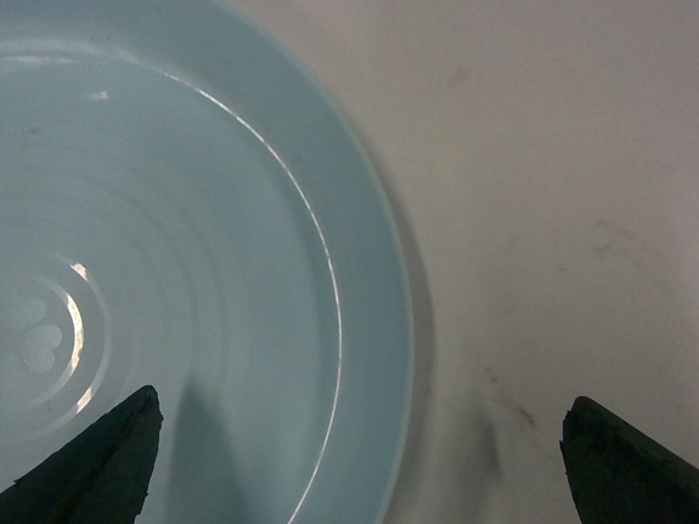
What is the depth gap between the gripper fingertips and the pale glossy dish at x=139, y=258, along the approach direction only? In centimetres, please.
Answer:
The pale glossy dish at x=139, y=258 is 3.1 centimetres ahead.
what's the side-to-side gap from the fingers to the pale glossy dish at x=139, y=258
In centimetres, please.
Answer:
Approximately 5.3 centimetres to the left.
